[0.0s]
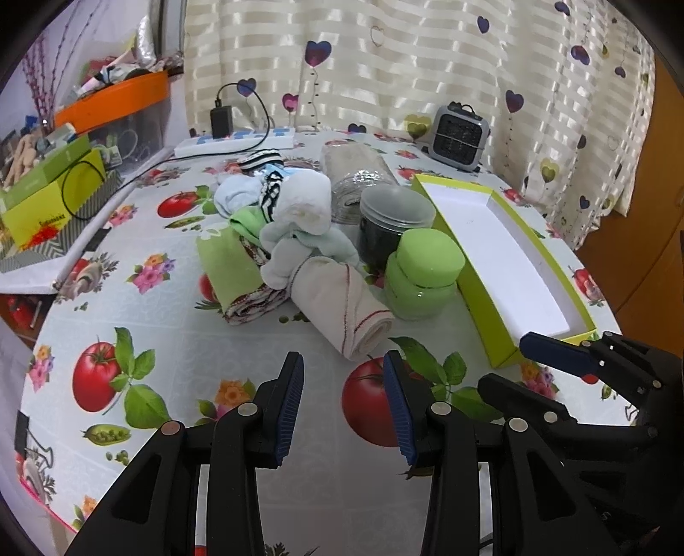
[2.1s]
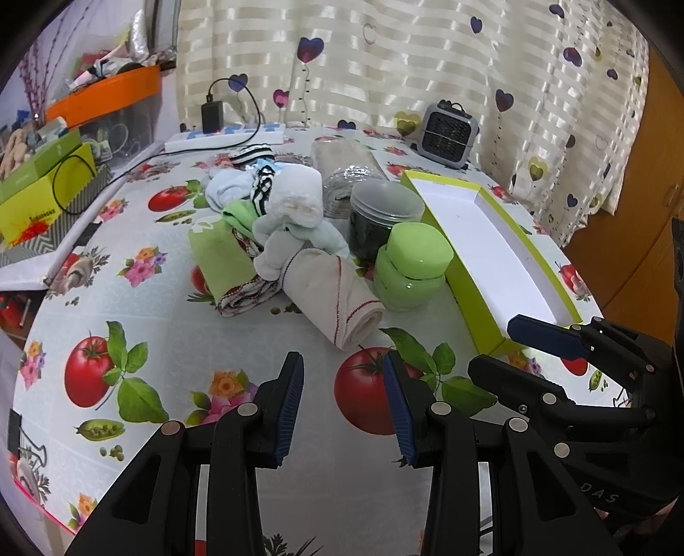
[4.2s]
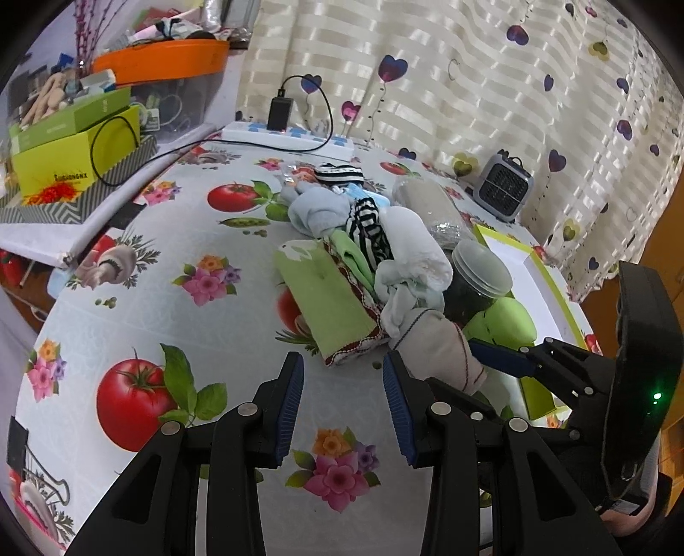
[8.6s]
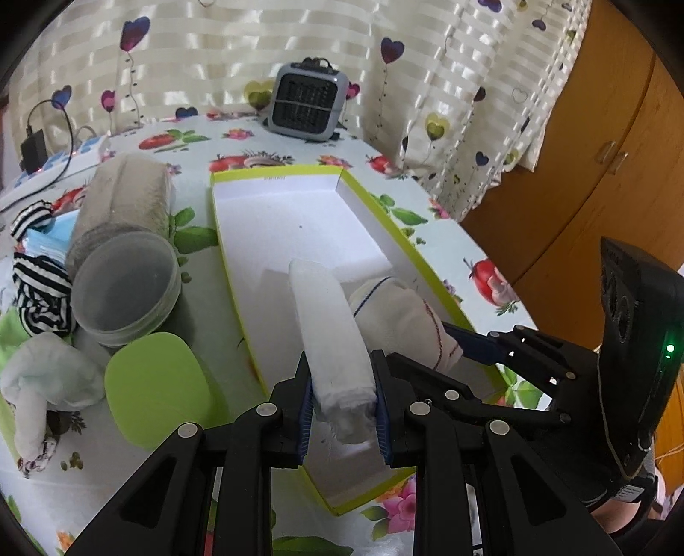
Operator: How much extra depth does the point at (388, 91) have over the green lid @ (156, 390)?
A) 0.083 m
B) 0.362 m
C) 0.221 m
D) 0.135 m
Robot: B) 0.362 m
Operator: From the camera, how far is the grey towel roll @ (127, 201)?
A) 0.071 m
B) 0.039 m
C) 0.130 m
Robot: C) 0.130 m
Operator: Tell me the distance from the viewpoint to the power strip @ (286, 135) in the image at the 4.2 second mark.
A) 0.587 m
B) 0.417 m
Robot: B) 0.417 m
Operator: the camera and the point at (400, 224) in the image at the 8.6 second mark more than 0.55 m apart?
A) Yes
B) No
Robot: B) No
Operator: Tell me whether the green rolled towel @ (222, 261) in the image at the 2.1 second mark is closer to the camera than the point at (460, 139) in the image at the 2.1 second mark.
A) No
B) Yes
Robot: B) Yes
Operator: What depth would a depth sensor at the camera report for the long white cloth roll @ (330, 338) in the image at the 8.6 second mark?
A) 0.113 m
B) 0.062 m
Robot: A) 0.113 m
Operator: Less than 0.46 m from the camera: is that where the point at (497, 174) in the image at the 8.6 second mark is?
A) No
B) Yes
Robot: A) No
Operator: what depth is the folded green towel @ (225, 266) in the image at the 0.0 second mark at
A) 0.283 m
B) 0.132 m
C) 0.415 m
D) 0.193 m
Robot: D) 0.193 m
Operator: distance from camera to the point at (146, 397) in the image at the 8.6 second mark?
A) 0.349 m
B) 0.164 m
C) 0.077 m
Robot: C) 0.077 m
